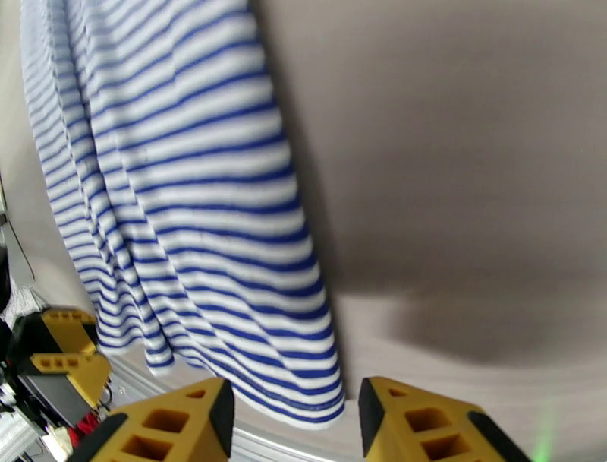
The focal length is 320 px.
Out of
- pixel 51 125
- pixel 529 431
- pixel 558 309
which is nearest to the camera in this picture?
pixel 558 309

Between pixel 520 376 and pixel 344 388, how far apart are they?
7.6 centimetres

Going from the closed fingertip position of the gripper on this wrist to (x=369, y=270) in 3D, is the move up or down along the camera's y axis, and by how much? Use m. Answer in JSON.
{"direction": "up", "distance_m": 0.038}

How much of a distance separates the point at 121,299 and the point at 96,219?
0.199 feet

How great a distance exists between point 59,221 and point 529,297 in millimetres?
262

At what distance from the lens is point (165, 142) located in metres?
0.103

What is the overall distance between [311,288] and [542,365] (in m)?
0.089

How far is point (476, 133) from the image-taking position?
2.53 inches

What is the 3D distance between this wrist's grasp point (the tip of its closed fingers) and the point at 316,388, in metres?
0.024

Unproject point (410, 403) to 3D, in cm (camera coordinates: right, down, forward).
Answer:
(2.8, 4.3, 6.9)

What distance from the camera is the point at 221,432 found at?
0.240 feet

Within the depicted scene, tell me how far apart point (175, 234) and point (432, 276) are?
3.72 inches

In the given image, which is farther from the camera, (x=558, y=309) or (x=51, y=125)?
(x=51, y=125)

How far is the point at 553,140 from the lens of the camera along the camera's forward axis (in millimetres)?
55

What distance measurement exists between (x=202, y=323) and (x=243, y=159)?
3.43 inches

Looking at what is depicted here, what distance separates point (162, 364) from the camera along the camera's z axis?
162 mm

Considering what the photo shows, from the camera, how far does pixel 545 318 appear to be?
0.072 meters

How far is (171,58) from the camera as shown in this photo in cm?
9.0

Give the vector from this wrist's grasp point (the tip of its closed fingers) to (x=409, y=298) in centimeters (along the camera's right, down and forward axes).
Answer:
(3.0, -2.9, 0.3)

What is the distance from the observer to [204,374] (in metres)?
0.185

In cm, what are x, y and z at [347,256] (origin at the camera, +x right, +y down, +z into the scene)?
(1.4, 0.7, 9.6)

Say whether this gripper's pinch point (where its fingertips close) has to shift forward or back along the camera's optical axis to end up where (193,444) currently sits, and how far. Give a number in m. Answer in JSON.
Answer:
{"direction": "back", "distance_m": 0.036}

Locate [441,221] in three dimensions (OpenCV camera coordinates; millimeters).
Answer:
(36, -3, 78)

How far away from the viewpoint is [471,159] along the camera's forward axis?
2.66 inches

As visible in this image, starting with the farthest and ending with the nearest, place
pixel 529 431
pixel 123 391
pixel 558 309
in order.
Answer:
pixel 123 391 → pixel 529 431 → pixel 558 309

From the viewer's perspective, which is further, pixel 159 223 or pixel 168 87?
pixel 159 223

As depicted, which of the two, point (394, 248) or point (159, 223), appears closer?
point (394, 248)
